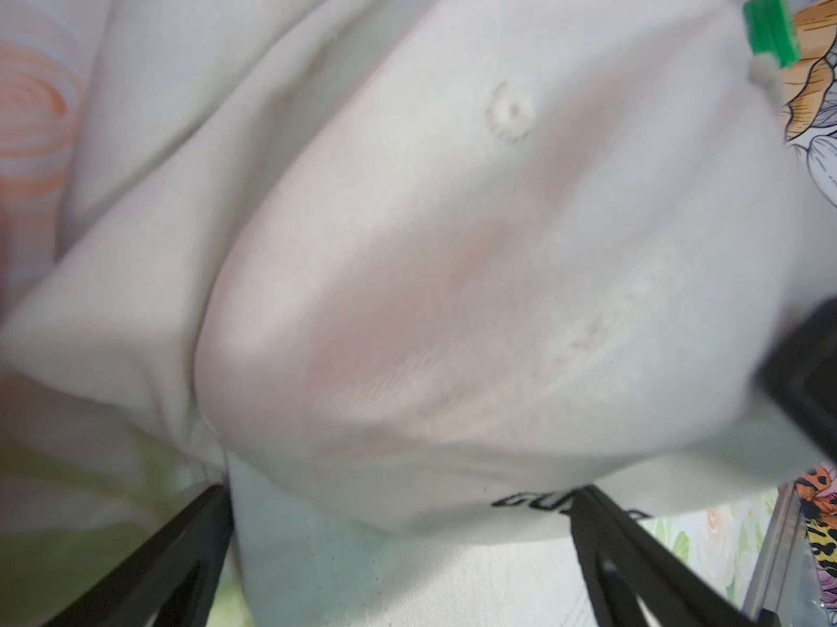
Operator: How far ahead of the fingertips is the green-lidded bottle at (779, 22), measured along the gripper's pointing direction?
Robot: Roughly 6.5 in.
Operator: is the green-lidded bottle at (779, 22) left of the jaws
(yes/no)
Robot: No.
